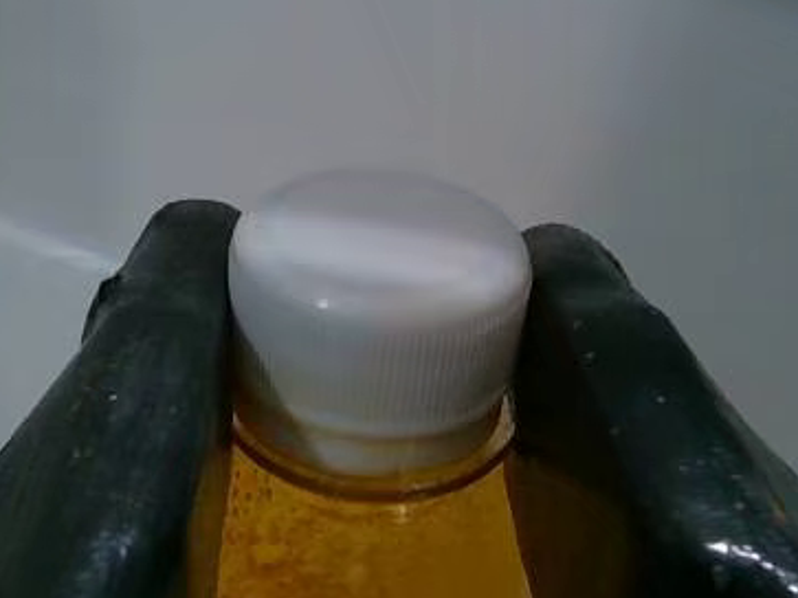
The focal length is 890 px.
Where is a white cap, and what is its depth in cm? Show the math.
Pixel: (377, 282)
Edge pixels: (236, 322), (522, 322)
Span in the image = 522 - 236 = 286 px
Physical span ≈ 2.5 cm
Distance from the camera = focal length · physical span / span in the image = 890 · 2.5 / 286 = 7.8 cm
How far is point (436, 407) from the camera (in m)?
0.076
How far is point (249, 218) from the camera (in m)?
0.085
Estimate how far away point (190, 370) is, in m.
0.066
